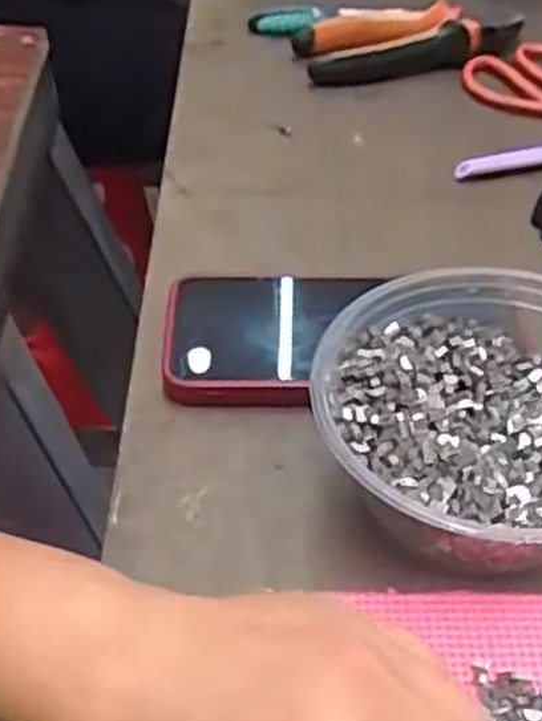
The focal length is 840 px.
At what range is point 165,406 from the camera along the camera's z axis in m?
0.383

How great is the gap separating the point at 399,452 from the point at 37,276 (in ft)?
1.986

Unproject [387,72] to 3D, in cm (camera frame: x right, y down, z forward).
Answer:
(7.8, -18.1, 60.7)

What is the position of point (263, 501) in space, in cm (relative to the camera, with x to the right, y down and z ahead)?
(-0.3, 6.0, 34.5)

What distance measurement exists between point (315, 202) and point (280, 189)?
0.93 inches

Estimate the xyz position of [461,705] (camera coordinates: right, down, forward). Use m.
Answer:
(0.049, 0.088, 0.200)

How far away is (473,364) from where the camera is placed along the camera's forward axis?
0.352m

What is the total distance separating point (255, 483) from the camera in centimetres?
35.1

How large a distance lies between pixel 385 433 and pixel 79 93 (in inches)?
28.55

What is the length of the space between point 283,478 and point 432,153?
0.263m

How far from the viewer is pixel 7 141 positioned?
1.990 feet

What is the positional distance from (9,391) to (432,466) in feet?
1.247

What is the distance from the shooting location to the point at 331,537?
1.077 feet

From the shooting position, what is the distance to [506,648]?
27.4 cm

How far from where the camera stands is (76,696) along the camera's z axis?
194mm

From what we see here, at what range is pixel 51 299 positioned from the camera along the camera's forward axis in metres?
0.844

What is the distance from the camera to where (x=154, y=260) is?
459 millimetres
